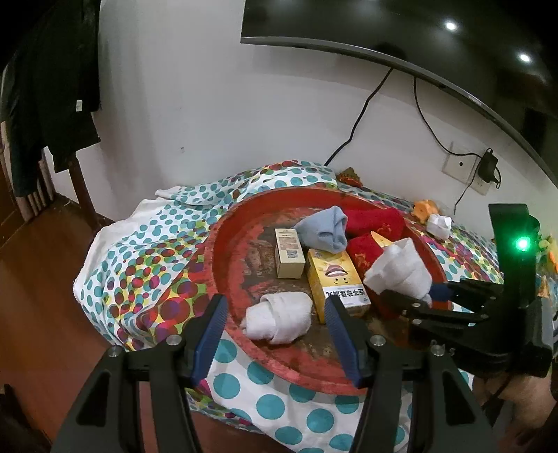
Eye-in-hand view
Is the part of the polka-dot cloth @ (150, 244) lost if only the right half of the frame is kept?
yes

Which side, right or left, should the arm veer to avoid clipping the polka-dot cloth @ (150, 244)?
right

